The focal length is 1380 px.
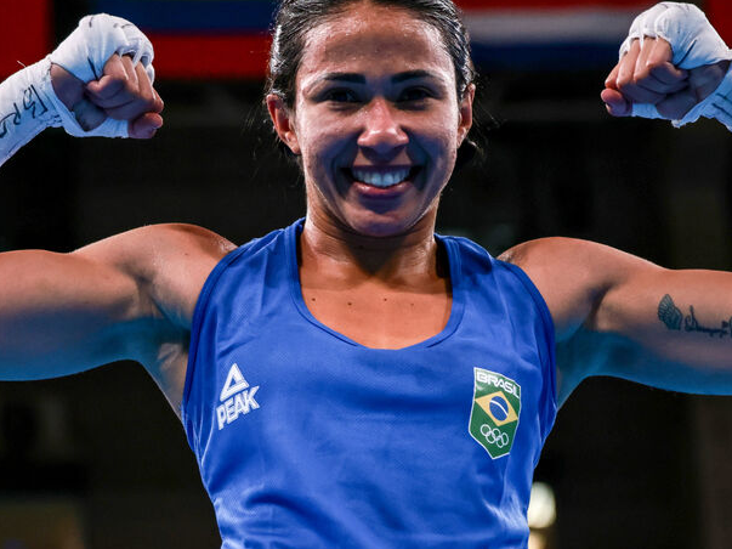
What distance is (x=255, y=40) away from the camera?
6.97m

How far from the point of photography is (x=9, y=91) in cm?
210

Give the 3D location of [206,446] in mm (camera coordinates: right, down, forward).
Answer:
(-222, 240, 1917)

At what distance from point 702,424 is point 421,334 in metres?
6.65

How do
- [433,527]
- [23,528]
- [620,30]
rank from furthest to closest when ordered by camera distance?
1. [23,528]
2. [620,30]
3. [433,527]

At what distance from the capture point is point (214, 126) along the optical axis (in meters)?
9.15

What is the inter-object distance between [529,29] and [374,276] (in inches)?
207

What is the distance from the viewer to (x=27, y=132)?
82.7 inches

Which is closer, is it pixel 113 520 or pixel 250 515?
pixel 250 515

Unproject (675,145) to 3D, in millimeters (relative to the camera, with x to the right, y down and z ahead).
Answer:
(1897, -792, 8474)

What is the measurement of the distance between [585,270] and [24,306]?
845 millimetres

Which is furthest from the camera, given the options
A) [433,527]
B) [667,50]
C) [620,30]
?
[620,30]

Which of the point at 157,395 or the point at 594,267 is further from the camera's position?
the point at 157,395

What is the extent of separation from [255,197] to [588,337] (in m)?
7.04

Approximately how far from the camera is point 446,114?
2026 mm

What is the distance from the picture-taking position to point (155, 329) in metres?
2.08

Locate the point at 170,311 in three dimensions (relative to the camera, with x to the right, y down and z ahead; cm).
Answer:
(-29, 6, 206)

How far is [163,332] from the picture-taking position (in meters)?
2.08

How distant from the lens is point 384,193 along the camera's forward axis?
2008 mm

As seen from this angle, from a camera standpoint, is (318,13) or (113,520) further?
(113,520)

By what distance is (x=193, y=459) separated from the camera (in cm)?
848

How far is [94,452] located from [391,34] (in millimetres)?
6978

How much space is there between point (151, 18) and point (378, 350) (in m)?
5.42
